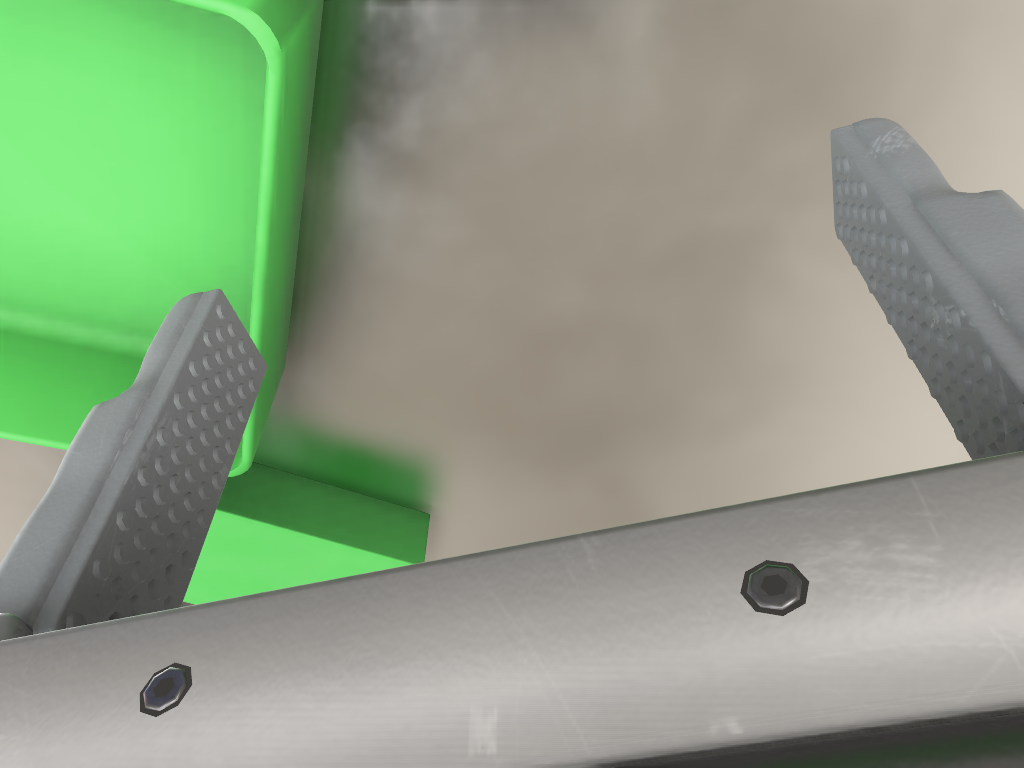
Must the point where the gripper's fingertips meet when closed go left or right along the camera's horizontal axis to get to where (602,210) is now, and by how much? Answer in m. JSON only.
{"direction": "right", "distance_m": 0.023}

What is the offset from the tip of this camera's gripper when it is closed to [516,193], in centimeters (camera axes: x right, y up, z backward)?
(0.0, 2.7, -6.6)

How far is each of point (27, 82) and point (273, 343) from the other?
0.08 m

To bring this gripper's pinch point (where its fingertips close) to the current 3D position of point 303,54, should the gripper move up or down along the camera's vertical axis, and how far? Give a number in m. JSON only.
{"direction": "up", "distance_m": 0.045}

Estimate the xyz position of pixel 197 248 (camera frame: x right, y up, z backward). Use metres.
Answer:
(-0.086, 0.037, -0.229)

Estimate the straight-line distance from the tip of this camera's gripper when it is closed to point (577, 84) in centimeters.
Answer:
6.8

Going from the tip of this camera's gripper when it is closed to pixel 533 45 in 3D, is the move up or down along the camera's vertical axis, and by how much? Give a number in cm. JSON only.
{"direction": "up", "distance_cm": 5.5}

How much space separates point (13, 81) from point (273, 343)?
0.280 feet

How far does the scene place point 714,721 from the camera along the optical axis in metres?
0.06

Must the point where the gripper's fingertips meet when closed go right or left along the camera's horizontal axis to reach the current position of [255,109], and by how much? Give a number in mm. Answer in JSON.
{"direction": "left", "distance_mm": 63}

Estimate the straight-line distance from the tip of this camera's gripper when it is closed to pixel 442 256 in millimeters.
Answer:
83

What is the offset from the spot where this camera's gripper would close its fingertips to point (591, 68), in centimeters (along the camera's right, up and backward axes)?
(1.7, 5.1, -4.3)

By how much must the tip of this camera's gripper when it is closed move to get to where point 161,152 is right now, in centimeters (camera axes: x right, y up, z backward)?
(-9.0, 3.5, -5.7)

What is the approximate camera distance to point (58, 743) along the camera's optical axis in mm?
69

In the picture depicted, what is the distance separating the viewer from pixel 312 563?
291mm

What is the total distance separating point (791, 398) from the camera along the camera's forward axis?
10.47 inches

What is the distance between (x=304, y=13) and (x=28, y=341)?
0.14 meters

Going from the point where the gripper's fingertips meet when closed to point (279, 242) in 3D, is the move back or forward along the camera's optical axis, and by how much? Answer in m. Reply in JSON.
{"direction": "forward", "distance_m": 0.039}

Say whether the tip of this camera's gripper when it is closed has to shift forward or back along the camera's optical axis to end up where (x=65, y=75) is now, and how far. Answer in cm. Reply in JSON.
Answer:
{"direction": "forward", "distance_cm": 4.4}

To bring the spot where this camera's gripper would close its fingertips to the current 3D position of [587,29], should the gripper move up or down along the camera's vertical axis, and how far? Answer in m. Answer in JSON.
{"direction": "up", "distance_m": 0.058}
